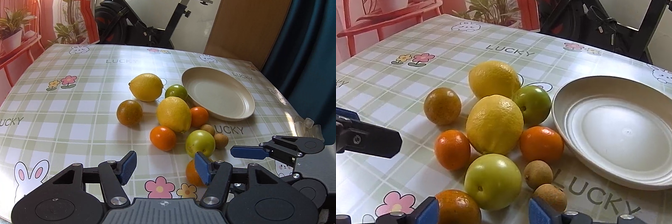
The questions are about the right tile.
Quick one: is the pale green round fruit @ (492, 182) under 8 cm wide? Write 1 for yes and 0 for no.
1
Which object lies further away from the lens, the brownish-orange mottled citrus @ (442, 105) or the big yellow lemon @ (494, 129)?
The brownish-orange mottled citrus is more distant.
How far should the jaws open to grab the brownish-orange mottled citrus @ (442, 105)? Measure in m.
0.042 m
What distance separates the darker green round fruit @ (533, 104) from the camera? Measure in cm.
Looks like 26.5 cm.
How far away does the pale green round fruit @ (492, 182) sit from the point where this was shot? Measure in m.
Around 0.189 m.
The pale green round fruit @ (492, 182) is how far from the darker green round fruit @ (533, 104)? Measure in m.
About 0.112 m, straight-line.
